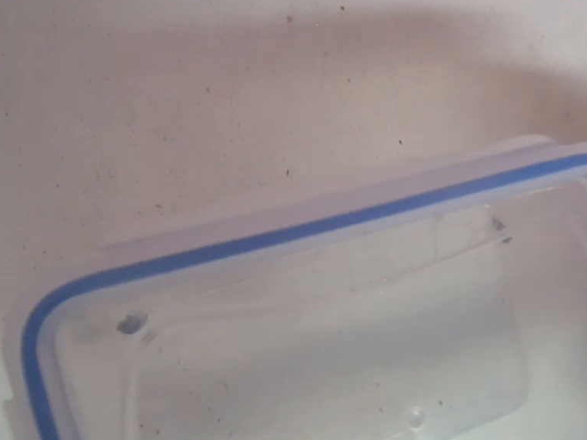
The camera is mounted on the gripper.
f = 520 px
From the viewpoint of this photo, the spot at pixel (313, 93) is 6.1 inches away.
The distance between the lens and the spot at pixel (371, 151) is 6.2 inches.
In this image, the depth of the spot at pixel (31, 185) is roughly 5.6 inches.
